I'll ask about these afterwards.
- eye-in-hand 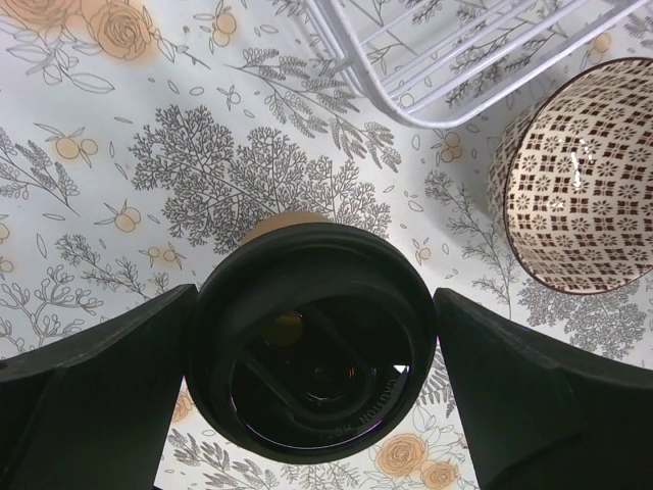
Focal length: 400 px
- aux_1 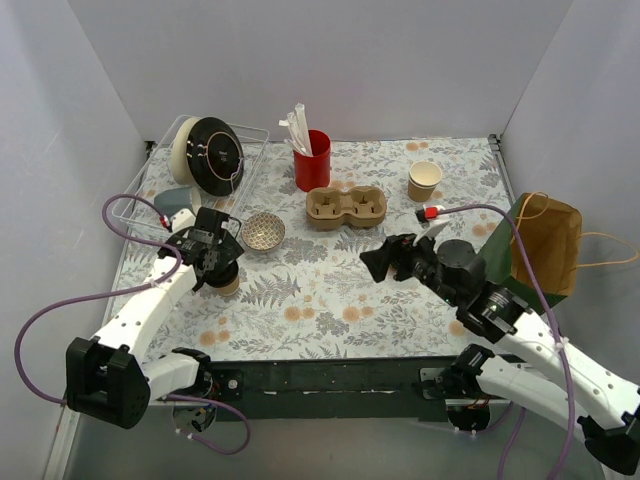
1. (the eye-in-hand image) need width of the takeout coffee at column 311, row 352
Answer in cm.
Best guess: 8.6cm.
